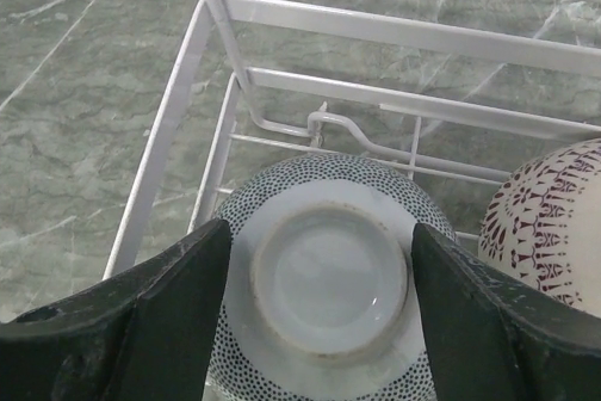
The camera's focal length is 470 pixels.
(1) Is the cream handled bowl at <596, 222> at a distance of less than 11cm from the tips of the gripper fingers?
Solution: yes
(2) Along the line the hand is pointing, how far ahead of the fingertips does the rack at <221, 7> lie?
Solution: 70mm
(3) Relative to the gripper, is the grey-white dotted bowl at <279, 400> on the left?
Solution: yes
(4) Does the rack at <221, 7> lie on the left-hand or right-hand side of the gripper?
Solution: left
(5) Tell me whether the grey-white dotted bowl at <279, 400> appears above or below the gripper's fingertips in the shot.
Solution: below
